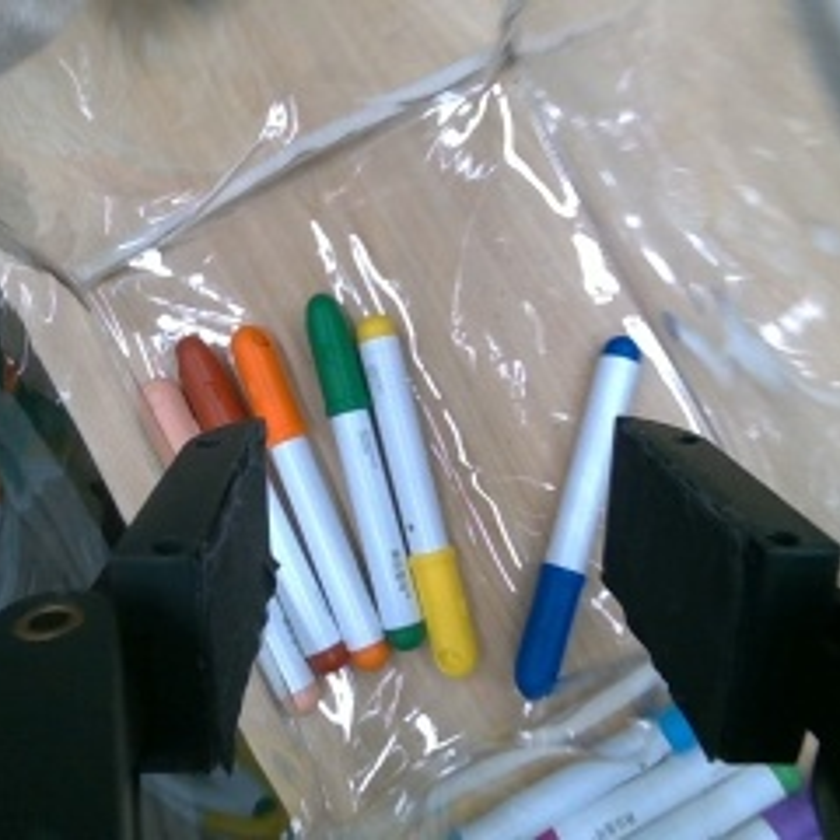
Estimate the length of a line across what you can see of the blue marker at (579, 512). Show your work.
True size ≈ 13.8 cm
Edges: (529, 699), (628, 337)
Apparent size = √((628 − 529)² + (699 − 337)²) = 375 px
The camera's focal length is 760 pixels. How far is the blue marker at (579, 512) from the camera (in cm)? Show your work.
Distance = focal length × true size ÷ apparent size = 760 × 13.8 ÷ 375 = 28.0 cm
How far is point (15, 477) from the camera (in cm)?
33.5
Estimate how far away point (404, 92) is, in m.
0.306
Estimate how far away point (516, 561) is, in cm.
28.8
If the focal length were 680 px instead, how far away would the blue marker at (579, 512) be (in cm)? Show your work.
Distance = focal length × true size ÷ apparent size = 680 × 13.8 ÷ 375 = 25.0 cm
